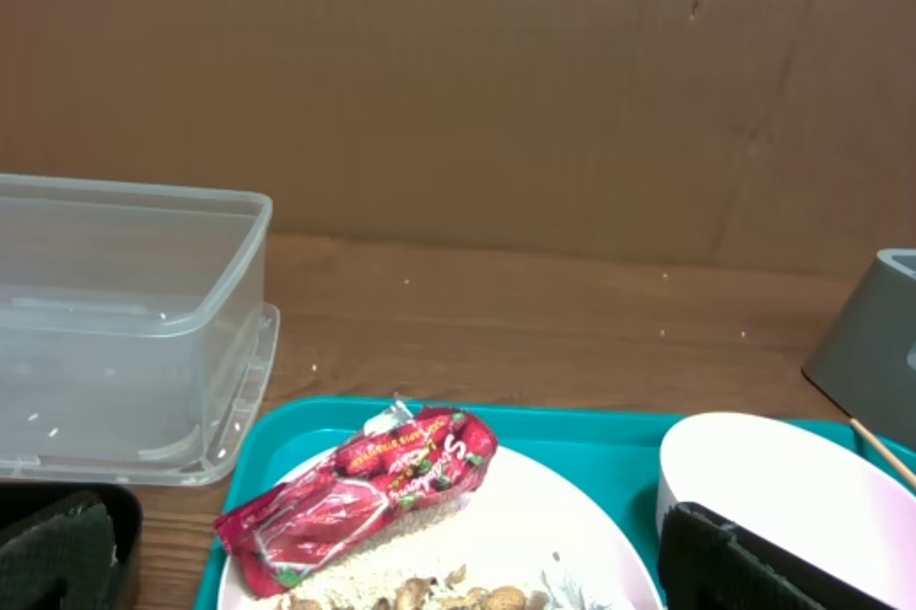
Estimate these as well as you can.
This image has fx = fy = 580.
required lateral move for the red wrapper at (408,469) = right
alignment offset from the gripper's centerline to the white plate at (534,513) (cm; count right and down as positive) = (7.5, 14.6)
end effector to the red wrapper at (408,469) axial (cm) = 15.0
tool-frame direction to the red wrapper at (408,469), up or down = down
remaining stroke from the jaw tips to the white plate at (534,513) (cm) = 15.1
